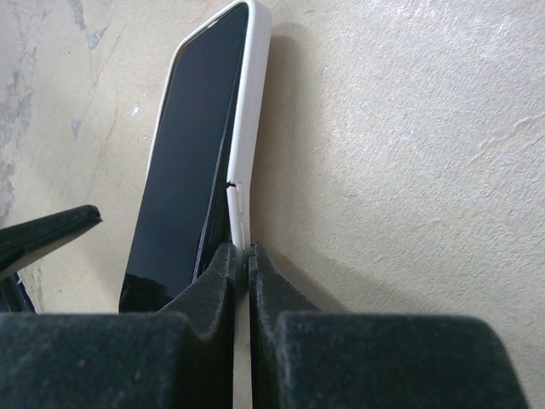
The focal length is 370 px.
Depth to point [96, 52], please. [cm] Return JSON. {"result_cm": 27.3}
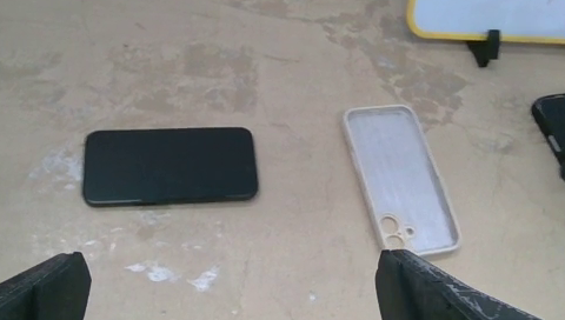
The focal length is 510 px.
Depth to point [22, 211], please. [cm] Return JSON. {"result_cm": 39.3}
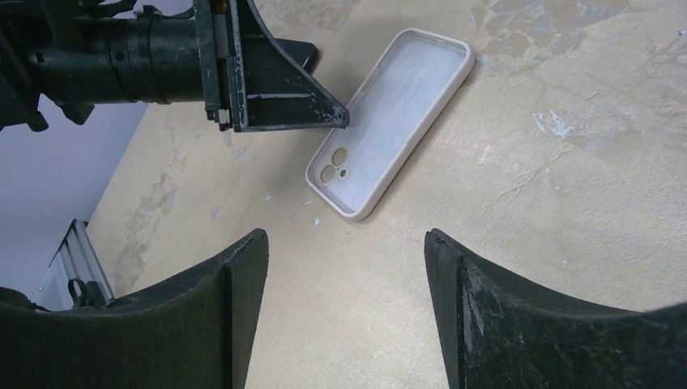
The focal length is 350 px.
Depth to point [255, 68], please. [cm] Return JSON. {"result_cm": 24.0}
